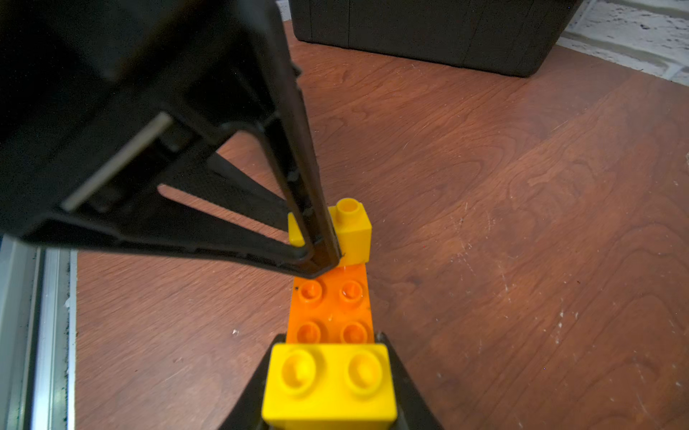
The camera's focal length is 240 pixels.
Between point x=46, y=313 and point x=503, y=51, the more distant from the lens is point x=503, y=51.
Of the two, point x=432, y=251 and point x=425, y=133, the farther is point x=425, y=133.
From the viewpoint, point x=533, y=240 is farther than point x=365, y=248 by approximately 8.4 cm.
